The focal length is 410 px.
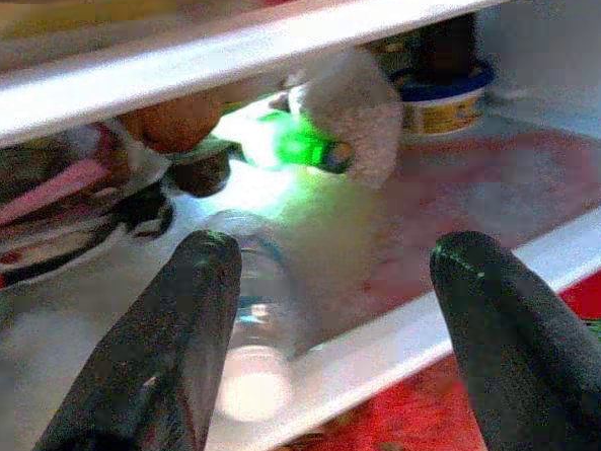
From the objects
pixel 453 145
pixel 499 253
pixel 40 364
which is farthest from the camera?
pixel 453 145

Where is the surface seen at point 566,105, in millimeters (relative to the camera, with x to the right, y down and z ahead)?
(251, -113, 386)

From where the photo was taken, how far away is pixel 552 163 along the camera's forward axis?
33.2 centimetres

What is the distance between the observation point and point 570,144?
0.35 m

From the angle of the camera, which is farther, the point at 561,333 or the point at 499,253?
the point at 499,253

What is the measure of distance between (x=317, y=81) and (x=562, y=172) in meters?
0.23

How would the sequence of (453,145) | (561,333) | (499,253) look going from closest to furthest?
(561,333) → (499,253) → (453,145)

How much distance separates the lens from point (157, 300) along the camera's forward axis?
7.0 centimetres

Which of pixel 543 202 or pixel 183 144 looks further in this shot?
pixel 183 144

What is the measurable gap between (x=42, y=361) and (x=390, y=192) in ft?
0.94

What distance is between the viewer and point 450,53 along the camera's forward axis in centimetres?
42.2

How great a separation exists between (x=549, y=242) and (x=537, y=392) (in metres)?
0.22

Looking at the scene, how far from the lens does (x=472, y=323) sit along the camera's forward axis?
0.267 feet

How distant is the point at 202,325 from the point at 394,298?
191 mm

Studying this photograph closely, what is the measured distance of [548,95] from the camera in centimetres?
40.1

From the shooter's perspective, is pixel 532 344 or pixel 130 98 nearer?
pixel 532 344

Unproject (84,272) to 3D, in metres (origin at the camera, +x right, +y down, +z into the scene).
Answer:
(-0.185, 0.040, 0.358)

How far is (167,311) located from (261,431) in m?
0.14

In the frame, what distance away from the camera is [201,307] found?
6.9 cm

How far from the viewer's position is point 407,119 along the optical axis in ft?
1.45

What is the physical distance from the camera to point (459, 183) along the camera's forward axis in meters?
0.34

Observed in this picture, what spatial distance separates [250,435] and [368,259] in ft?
0.46

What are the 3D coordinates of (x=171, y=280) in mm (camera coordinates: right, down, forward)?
(-23, 10, 76)
